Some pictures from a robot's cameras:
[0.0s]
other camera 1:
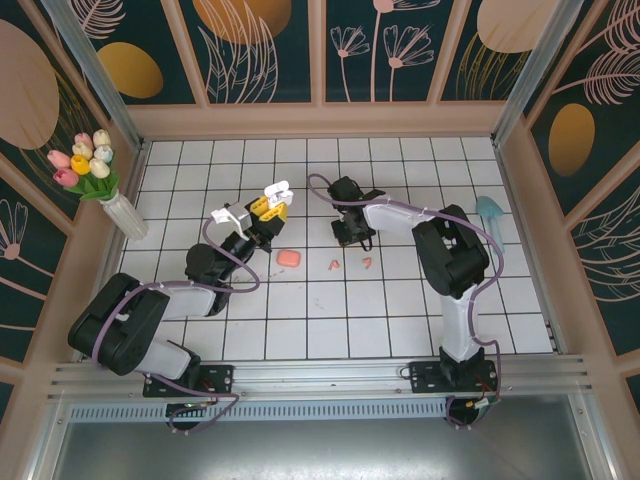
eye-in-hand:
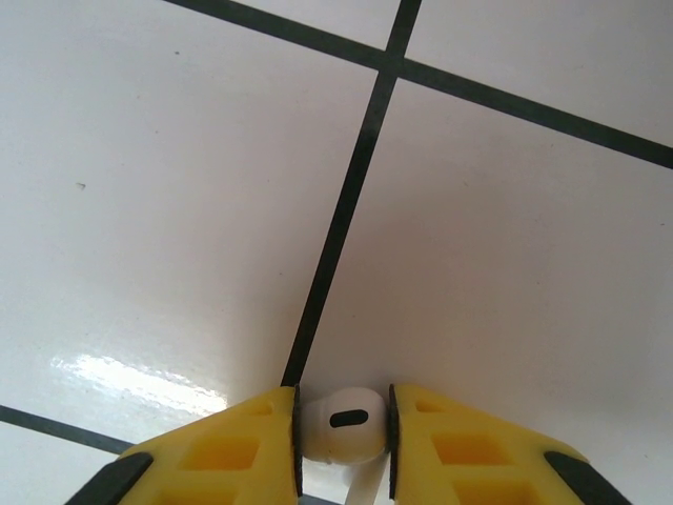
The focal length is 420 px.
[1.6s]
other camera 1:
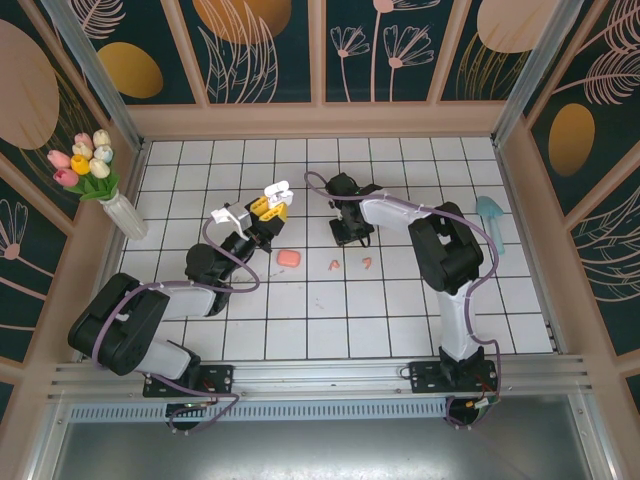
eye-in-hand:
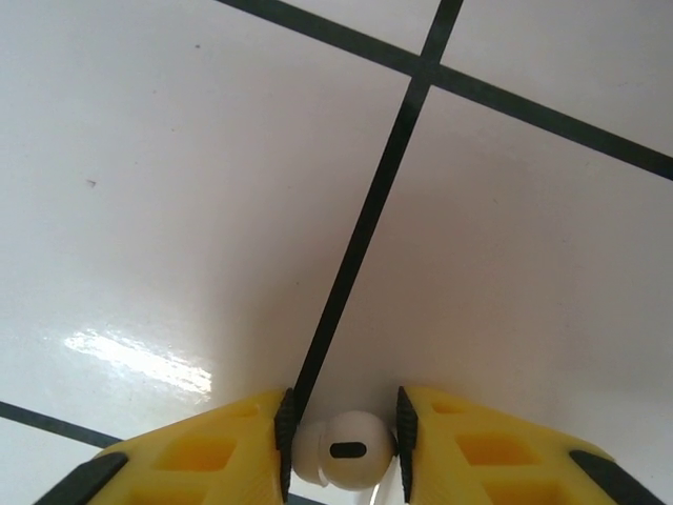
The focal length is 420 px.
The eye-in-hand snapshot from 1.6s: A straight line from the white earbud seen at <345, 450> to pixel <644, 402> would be 6.8 centimeters long.
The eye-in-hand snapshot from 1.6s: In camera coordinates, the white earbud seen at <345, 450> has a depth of 8.7 centimeters.
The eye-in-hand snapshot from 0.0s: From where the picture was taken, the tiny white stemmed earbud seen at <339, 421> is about 8.5 centimeters away.
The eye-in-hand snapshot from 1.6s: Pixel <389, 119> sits 7.9 centimeters from the camera.
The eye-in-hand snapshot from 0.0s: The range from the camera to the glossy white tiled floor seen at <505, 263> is 8.9 centimeters.
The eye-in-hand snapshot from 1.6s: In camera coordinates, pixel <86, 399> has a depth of 9.3 centimeters.
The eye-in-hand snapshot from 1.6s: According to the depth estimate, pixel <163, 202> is 8.3 centimeters from the camera.
